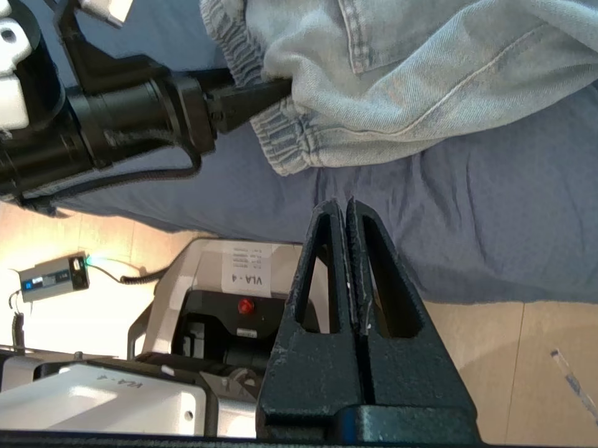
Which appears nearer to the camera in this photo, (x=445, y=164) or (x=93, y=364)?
(x=445, y=164)

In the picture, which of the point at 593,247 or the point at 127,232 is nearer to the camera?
the point at 593,247

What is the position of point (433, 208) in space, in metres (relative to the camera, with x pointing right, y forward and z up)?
(0.113, 0.332, 0.013)

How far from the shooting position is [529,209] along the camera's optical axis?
1.000 ft

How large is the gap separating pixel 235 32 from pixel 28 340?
1501 mm

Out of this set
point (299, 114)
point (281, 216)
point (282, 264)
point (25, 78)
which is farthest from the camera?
point (282, 264)

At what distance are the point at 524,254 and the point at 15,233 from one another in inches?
61.59

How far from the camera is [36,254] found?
1348 millimetres

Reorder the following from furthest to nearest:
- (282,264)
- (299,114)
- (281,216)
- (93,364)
(282,264) > (93,364) > (281,216) > (299,114)

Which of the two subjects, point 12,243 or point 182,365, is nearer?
point 182,365

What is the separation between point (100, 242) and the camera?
1252mm

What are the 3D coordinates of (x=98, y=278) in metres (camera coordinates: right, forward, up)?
(-0.626, 1.260, -0.170)

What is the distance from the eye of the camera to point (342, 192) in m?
0.350

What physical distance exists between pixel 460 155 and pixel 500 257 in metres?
0.097

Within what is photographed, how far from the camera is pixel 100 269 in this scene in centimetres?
125.5

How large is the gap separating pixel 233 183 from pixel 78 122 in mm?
163

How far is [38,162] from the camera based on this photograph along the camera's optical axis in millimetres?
229

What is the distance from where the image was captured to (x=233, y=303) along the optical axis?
80.5 centimetres

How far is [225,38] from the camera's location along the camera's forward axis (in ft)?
0.960

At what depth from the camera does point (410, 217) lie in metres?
0.334

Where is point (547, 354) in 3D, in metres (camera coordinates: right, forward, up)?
(0.566, 0.886, -0.298)

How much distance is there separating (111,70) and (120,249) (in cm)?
109.3

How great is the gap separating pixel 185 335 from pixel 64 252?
699mm
